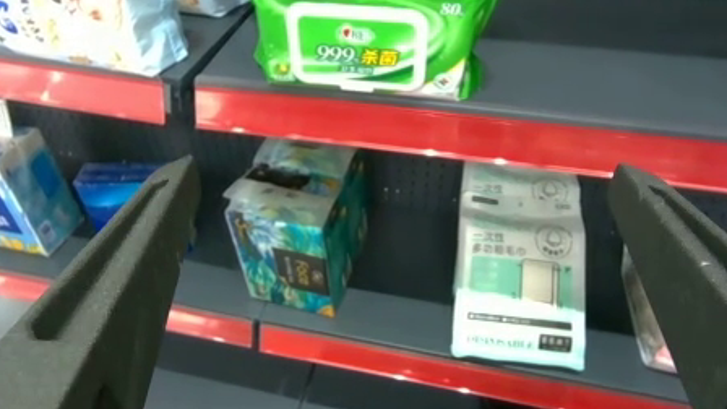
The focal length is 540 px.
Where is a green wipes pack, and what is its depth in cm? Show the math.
Pixel: (369, 23)
Endpoints: (257, 25), (483, 30)
Size in the image = √((483 − 257)² + (30 − 25)²) = 226 px
Actual size ≈ 18.1 cm
Depth = focal length × actual size / size in the image = 540 × 18.1 / 226 = 43.2 cm
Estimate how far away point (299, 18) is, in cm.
42.3
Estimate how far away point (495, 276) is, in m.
0.706
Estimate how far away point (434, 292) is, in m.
0.776
